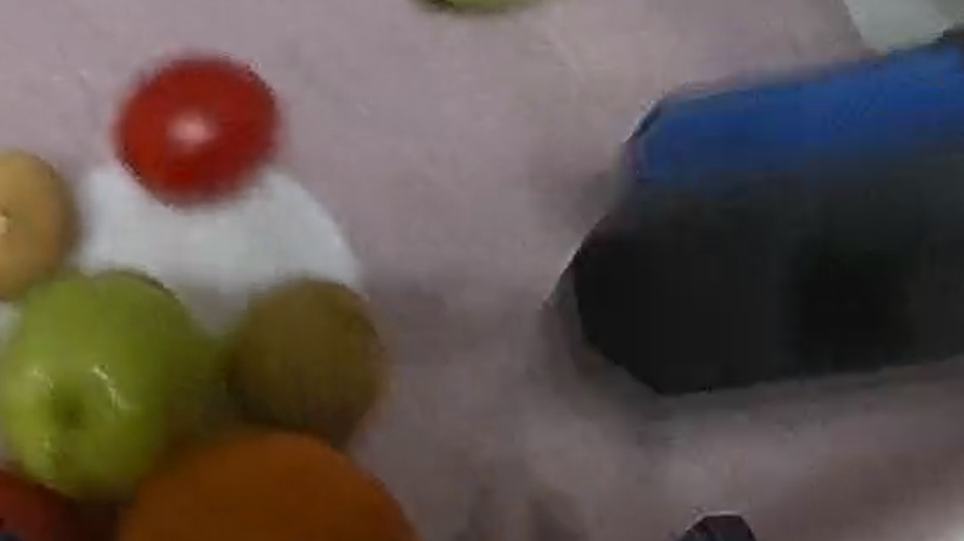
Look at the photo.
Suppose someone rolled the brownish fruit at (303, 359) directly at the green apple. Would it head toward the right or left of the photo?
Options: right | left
left
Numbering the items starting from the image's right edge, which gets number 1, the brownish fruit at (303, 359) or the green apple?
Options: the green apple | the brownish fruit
the brownish fruit
